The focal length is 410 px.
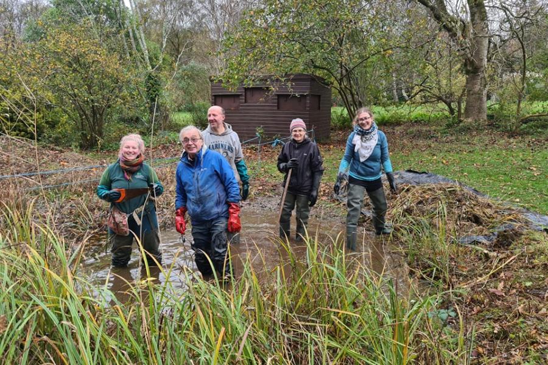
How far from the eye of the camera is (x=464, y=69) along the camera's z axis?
54.6 ft

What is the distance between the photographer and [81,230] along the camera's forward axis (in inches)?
228

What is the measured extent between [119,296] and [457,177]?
24.9 feet

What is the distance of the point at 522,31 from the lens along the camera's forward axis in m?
14.6

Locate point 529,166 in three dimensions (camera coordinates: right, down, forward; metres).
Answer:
(6.01, -0.38, 9.64)

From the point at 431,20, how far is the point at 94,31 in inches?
532

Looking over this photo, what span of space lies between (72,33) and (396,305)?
1602 cm

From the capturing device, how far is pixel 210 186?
3893 millimetres

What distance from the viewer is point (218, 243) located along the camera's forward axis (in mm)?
3947

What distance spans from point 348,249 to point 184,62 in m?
29.8

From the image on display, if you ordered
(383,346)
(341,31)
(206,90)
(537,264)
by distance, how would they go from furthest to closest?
1. (206,90)
2. (341,31)
3. (537,264)
4. (383,346)

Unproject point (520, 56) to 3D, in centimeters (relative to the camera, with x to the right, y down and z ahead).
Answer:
(1087, -554, 1803)

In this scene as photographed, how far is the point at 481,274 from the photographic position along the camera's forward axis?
13.1 feet

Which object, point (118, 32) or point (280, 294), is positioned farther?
point (118, 32)

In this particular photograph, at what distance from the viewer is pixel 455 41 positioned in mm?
15078

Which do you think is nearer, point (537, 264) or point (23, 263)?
point (23, 263)

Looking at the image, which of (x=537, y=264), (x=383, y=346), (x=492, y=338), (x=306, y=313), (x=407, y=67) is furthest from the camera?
(x=407, y=67)

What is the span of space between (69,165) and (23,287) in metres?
8.28

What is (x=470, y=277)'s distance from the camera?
3.98m

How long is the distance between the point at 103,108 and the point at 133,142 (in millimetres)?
12415

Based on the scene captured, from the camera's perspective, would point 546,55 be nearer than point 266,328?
No

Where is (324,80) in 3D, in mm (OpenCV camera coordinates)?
(2057, -4175, 16766)

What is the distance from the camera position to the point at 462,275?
4047 mm
